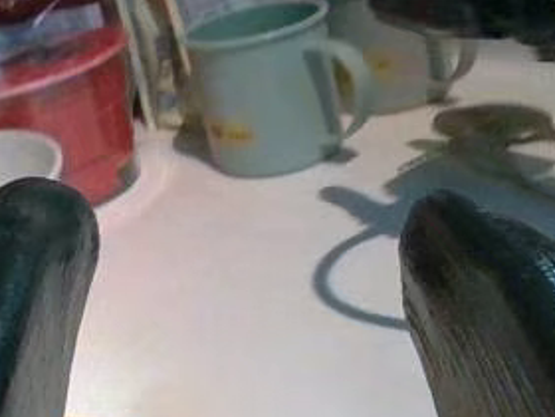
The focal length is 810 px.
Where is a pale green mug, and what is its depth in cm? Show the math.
Pixel: (266, 56)
Opposite edges: (201, 106), (366, 65)
Apparent size = sqrt((366 - 201)^2 + (106 - 65)^2) = 170 px
True size: about 8.9 cm
Distance from the camera = focal length * true size / apparent size = 810 * 8.9 / 170 = 42.4 cm
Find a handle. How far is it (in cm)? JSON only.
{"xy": [341, 54], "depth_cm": 39.9}
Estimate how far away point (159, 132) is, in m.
0.537
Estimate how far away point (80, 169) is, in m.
0.438
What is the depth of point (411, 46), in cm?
45.5
